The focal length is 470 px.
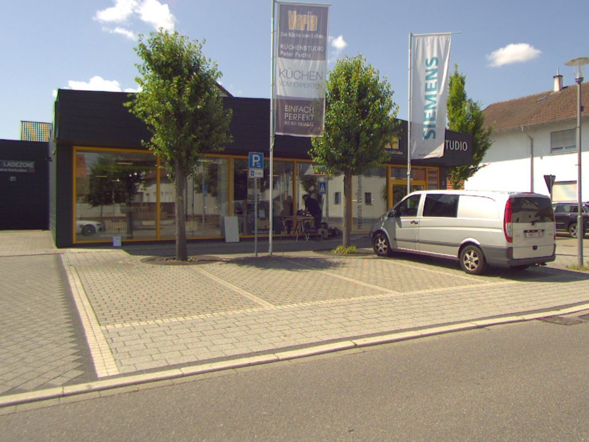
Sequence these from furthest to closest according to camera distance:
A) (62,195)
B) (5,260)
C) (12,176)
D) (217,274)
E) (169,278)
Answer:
1. (12,176)
2. (62,195)
3. (5,260)
4. (217,274)
5. (169,278)

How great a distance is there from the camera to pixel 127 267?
10.0 metres

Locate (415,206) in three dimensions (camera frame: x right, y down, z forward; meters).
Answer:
(3.13, -0.36, 12.03)

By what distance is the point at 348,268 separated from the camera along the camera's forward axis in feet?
34.4

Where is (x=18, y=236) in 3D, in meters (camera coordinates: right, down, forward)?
(-8.96, 0.47, 15.79)

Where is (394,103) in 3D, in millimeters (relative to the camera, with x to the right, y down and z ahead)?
(2924, -3288, 13504)

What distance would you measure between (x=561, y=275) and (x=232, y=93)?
34.4ft

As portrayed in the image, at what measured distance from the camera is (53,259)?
440 inches

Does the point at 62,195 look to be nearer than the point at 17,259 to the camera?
No

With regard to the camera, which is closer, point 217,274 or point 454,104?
point 217,274

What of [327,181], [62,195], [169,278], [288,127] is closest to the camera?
[169,278]

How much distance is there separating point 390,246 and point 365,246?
161cm

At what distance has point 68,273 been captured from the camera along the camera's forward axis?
9.17m

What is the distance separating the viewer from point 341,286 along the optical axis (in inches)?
337

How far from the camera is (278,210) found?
58.2 feet

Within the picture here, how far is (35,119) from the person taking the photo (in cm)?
5314

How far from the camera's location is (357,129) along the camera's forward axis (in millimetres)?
13637

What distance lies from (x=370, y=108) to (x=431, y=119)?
10.0 feet

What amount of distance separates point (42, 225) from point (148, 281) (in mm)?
14430

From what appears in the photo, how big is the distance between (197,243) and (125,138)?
3696 millimetres

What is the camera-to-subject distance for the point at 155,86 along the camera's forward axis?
39.0 ft

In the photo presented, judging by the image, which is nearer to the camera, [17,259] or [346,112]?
[17,259]

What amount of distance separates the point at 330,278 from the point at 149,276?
345 centimetres
